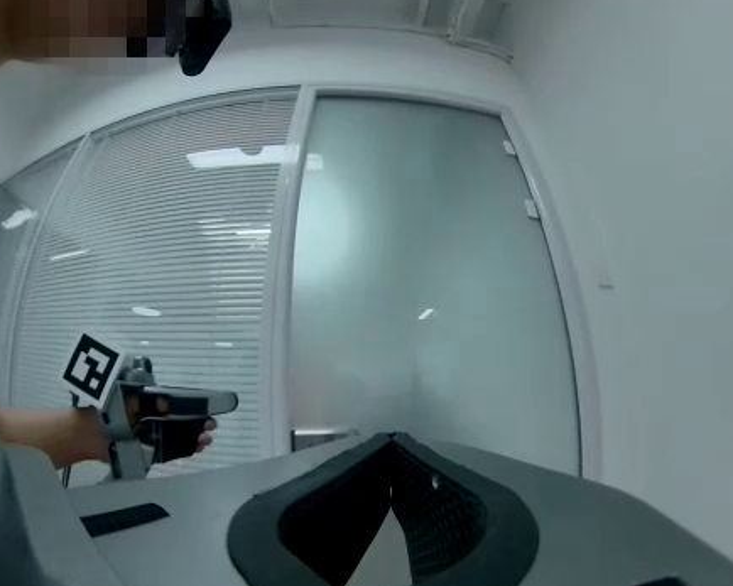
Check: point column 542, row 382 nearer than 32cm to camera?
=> No
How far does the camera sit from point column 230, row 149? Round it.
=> 80cm
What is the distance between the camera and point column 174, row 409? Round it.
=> 23cm
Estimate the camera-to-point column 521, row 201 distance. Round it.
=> 89cm
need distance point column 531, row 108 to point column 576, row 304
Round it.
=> 116cm
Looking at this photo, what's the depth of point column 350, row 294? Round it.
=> 72cm
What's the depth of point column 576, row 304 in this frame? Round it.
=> 72cm
